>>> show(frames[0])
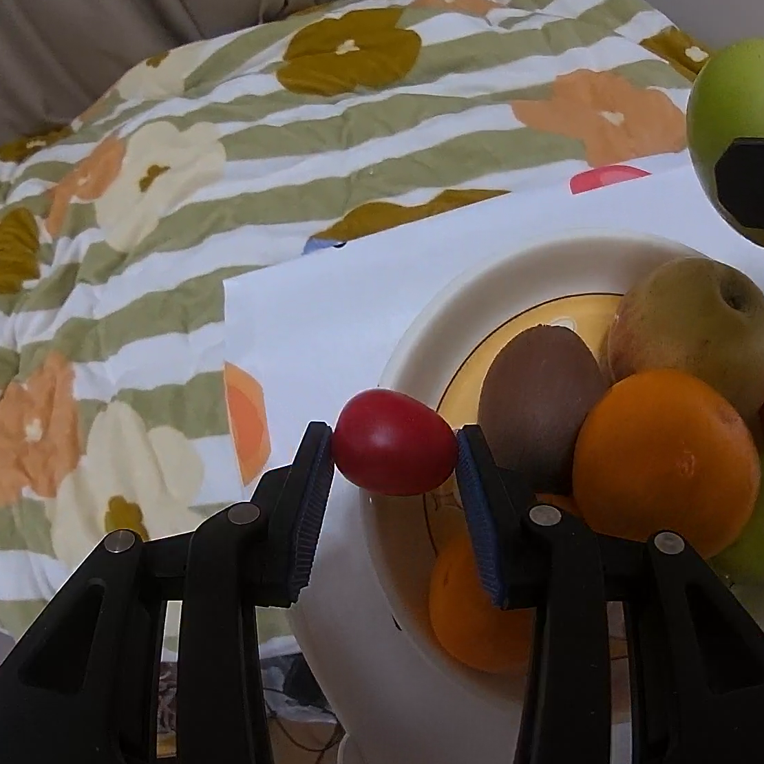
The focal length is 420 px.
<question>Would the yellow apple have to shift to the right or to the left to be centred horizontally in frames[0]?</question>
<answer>Left</answer>
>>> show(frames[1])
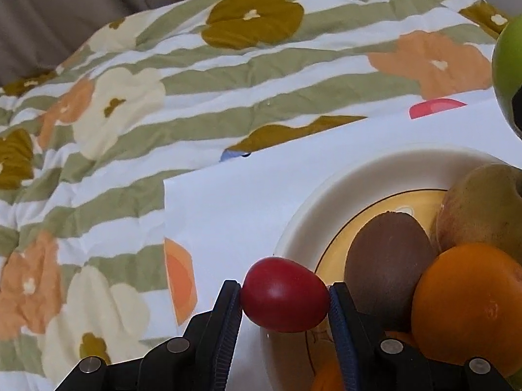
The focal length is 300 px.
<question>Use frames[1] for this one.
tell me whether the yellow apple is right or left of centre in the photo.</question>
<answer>Right</answer>
